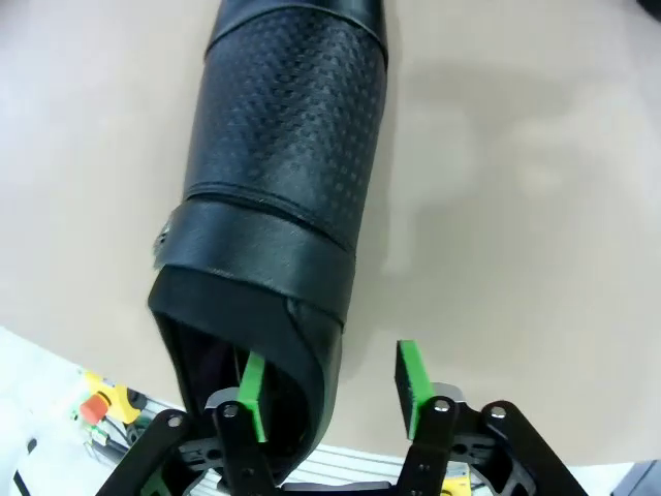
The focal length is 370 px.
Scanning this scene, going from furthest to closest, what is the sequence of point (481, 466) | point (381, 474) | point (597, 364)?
1. point (381, 474)
2. point (597, 364)
3. point (481, 466)

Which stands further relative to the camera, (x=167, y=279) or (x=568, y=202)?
(x=568, y=202)

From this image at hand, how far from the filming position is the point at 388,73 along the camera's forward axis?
0.157 m

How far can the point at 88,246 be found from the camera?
0.798 feet

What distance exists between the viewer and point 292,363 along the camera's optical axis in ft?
0.367

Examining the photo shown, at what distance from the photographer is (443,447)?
0.084 metres

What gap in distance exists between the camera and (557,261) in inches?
6.72

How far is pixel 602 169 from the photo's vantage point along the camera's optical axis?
0.148m

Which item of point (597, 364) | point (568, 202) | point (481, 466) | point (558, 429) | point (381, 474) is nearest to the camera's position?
point (481, 466)

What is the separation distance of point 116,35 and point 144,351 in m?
0.232

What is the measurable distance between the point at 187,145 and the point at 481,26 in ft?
0.538

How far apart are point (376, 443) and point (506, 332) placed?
4.99 inches

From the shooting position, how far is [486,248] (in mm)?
178

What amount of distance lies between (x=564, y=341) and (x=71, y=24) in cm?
37.8

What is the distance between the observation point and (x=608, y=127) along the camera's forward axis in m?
0.139

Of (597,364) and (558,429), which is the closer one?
(597,364)

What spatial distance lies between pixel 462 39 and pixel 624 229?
127 mm

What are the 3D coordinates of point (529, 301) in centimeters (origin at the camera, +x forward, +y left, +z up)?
(18.3, -10.7, -2.4)

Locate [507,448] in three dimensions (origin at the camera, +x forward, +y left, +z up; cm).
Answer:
(8.4, -4.8, -5.2)

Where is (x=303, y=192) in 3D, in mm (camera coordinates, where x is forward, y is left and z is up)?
(115, 8, 20)

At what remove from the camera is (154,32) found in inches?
6.75

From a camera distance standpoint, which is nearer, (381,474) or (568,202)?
(568,202)

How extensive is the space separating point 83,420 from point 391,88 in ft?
2.198
